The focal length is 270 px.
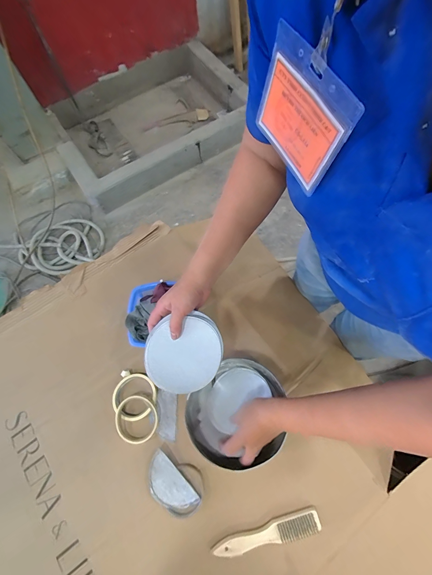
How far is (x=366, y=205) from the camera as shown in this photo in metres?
0.217

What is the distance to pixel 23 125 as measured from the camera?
4.474 ft

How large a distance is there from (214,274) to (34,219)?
149.1 cm

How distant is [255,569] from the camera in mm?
472

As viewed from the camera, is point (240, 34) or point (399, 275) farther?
point (240, 34)

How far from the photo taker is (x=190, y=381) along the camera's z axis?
44.3 centimetres

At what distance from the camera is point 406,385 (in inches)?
12.01

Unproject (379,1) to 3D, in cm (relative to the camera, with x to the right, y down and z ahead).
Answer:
(8.1, -14.3, 13.5)

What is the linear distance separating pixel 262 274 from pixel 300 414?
45.3cm

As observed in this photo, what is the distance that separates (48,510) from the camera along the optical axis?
0.515 metres

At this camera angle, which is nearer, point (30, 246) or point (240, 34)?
point (30, 246)

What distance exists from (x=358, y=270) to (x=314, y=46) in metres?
0.189

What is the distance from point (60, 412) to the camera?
22.92 inches

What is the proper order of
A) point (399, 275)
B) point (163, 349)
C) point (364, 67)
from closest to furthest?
point (364, 67)
point (399, 275)
point (163, 349)

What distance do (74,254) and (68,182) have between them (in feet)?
1.460

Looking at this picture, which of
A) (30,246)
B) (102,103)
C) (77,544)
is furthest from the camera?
(102,103)

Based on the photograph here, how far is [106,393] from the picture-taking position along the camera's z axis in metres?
0.597

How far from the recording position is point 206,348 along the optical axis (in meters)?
0.461

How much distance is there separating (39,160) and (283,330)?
1.590 metres

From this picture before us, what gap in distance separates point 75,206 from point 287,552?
1.679 m

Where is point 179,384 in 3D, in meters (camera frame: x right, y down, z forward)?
(-0.059, 0.158, 0.439)

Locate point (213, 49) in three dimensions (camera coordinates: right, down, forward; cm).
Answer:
(-1.6, -156.2, 176.7)

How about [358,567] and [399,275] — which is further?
[358,567]
